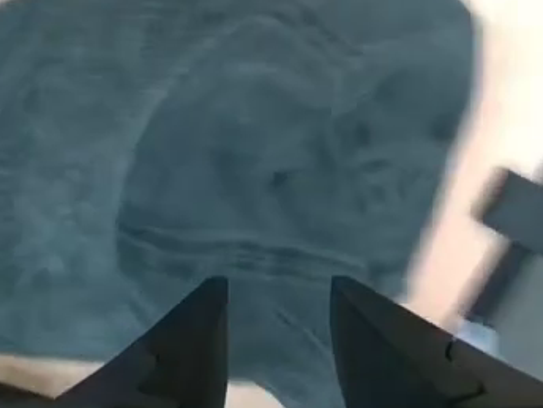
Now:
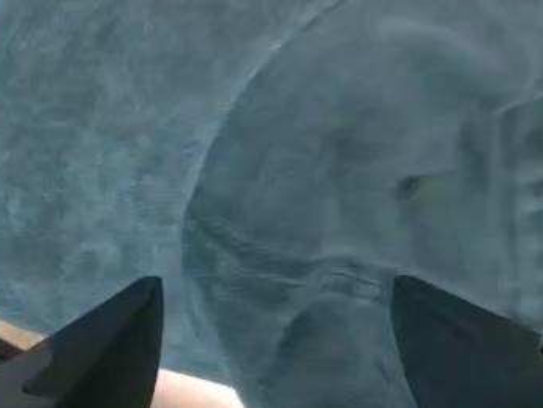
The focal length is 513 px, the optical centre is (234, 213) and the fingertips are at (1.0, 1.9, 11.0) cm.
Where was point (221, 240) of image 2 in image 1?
[147, 240]
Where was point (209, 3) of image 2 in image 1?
[108, 66]
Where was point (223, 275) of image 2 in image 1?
[152, 264]
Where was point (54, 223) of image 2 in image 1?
[9, 252]
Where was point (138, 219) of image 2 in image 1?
[79, 236]
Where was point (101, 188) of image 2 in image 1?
[44, 218]
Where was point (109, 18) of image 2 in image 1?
[31, 85]
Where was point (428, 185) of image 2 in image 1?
[292, 178]
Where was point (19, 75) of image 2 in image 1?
out of view
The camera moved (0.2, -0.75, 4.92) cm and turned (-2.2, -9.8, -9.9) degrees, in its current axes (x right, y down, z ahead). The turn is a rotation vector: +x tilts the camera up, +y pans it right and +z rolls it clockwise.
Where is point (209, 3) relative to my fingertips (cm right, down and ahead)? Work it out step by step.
Match in image 1: (108, 66)
Lens distortion: small
Corrected for the turn = (108, 66) rotated by (2.2, 9.8, 9.9) degrees = (225, 36)
Parallax in y = 36 - 3 = 33 px
Pixels from centre = 36 - 213 = -177 px
Depth = (focal length * move down - pixels from centre * move ahead) / parallax = (513 * (-0.75) - (-177) * 4.92) / 33 = (-384.75 - (-870.84)) / 33 = 486.09 / 33 = 14.7 cm
Right of the camera = (x - centre x) * depth / focal length = (209 - 234) * 14.7 / 513 = -0.7 cm
Down from the camera = (y - centre y) * depth / focal length = (3 - 213) * 14.7 / 513 = -6.0 cm
Offset = (right, down, depth) - fingertips = (-0.7, -6.0, 14.7) - (1.0, 1.9, 11.0) = (-1.7, -7.9, 3.7) cm
Between the fingers? no
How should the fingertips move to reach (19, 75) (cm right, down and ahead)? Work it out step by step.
Match in image 1: out of view, so can't triangulate
Depth by eye: about 14.0 cm
Right of the camera = (x - centre x) * depth / focal length = (19 - 234) * 14.0 / 513 = -5.9 cm
Down from the camera = (y - centre y) * depth / focal length = (75 - 213) * 14.0 / 513 = -3.8 cm
Offset = (right, down, depth) - fingertips = (-5.9, -3.8, 14.0) - (1.0, 1.9, 11.0) = (-6.9, -5.7, 3.0) cm
Between the fingers? no
